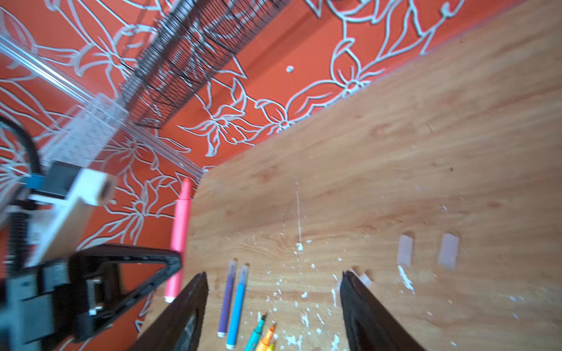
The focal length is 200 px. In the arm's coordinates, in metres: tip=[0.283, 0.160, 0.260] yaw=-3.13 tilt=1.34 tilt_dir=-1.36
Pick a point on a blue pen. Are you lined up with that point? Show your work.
Blue pen: pixel (237, 311)
Spot straight below the gripper: (412, 340)
Gap right in the picture ≈ -0.286 m
Gap up in the picture ≈ 0.066 m
Picture right, in the arm's axes = (cos(yaw), sin(yaw)) = (cos(-3.13), sin(-3.13)) = (-1.000, -0.012)
Picture up, in the arm's axes = (-sin(yaw), cos(yaw)) = (0.012, -1.000)
Move = gap right · picture right + gap up · picture up = -0.286 · (-1.000, -0.012) + 0.066 · (0.012, -1.000) = (0.287, -0.063) m
New position = tip + move = (0.283, 0.160) + (0.287, -0.063) = (0.570, 0.097) m
Distance to move = √(0.287² + (-0.063)²) = 0.294 m
Lined up (within 0.02 m)? 0.294 ≥ 0.02, so no
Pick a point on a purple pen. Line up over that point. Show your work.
Purple pen: pixel (223, 323)
Spot straight below the gripper: (412, 340)
Gap right in the picture ≈ -0.324 m
Gap up in the picture ≈ 0.052 m
Picture right, in the arm's axes = (cos(yaw), sin(yaw)) = (cos(-3.13), sin(-3.13)) = (-1.000, -0.012)
Picture up, in the arm's axes = (-sin(yaw), cos(yaw)) = (0.012, -1.000)
Move = gap right · picture right + gap up · picture up = -0.324 · (-1.000, -0.012) + 0.052 · (0.012, -1.000) = (0.325, -0.048) m
New position = tip + move = (0.283, 0.160) + (0.325, -0.048) = (0.608, 0.112) m
Distance to move = √(0.325² + (-0.048)²) = 0.329 m
Lined up to begin with (within 0.02 m)? 0.329 ≥ 0.02, so no
